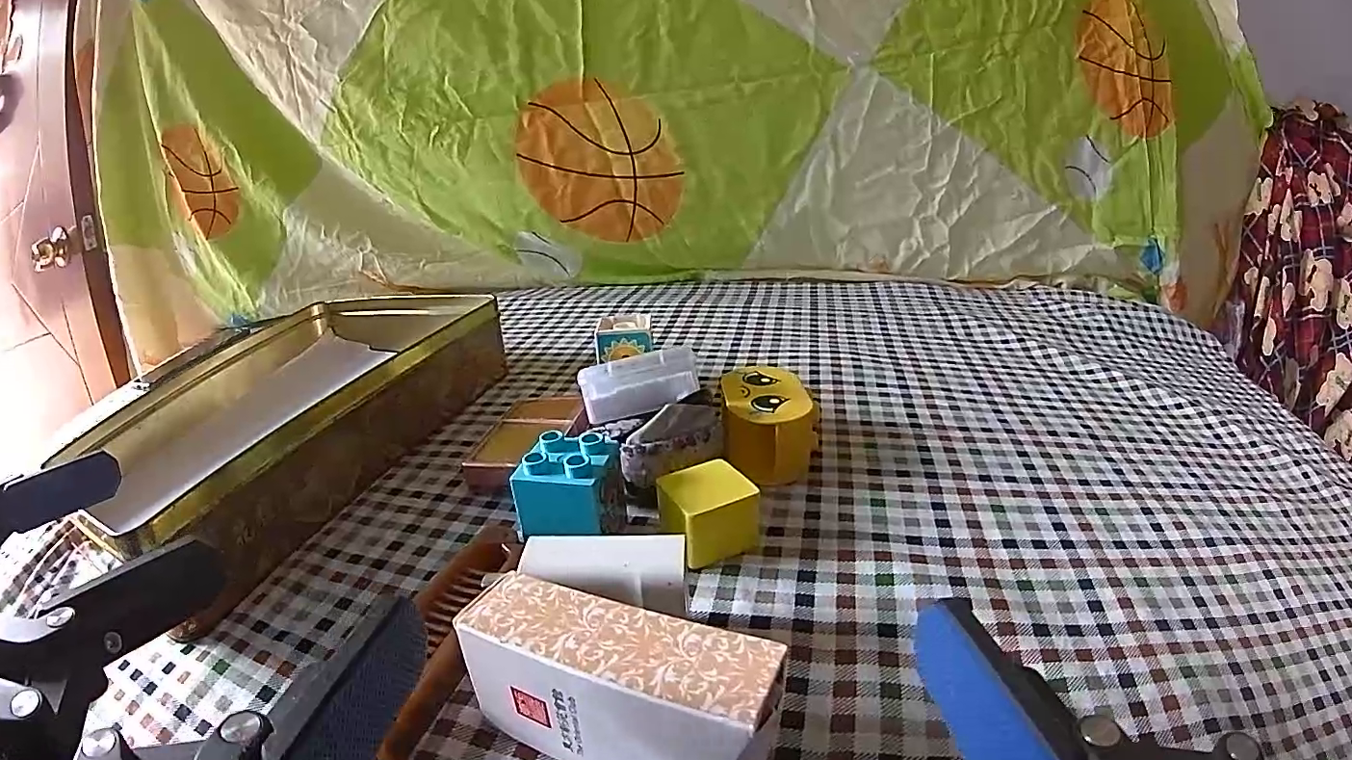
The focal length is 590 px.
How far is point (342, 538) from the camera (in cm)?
23.0
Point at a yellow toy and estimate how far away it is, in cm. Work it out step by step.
Position in the image: (708, 504)
Edge pixels: (662, 528), (757, 496)
Apparent size = sqrt((757 - 662)^2 + (528 - 496)^2) = 100 px
Real size: about 3.6 cm
Distance = focal length * real size / apparent size = 590 * 3.6 / 100 = 21.2 cm
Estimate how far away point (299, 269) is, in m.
0.58
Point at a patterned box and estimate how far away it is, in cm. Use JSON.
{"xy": [664, 708], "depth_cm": 11.2}
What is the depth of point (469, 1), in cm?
42.4
